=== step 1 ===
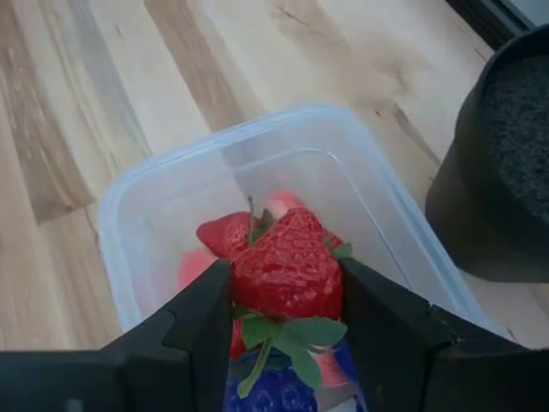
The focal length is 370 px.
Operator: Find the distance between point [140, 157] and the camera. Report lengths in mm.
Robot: about 255 millimetres
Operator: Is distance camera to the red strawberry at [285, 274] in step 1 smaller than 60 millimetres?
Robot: no
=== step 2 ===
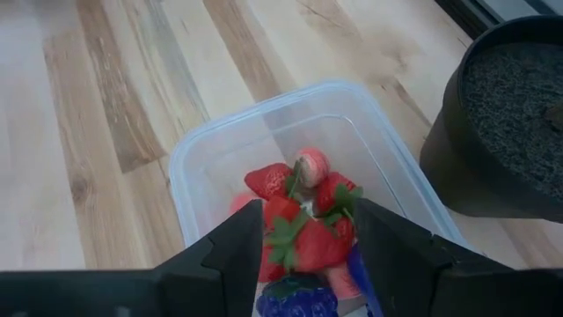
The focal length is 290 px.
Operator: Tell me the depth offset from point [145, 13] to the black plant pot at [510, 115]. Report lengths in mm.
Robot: about -153 millimetres
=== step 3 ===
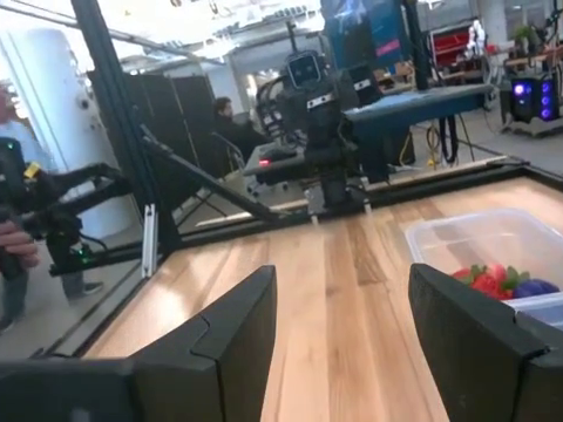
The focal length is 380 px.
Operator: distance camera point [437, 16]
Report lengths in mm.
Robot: about 4906 millimetres
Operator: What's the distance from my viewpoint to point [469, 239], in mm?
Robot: about 400 millimetres
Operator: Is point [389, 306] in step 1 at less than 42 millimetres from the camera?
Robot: no
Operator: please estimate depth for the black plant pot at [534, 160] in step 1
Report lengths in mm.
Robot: about 169 millimetres
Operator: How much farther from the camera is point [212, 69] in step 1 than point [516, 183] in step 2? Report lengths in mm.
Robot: 147 millimetres
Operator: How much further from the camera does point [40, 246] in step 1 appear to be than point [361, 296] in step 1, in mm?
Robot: about 142 millimetres
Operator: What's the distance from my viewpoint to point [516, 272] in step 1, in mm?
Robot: about 193 millimetres
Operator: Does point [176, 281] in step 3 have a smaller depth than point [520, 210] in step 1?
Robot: no
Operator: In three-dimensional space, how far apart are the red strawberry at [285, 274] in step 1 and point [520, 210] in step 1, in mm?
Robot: about 110 millimetres
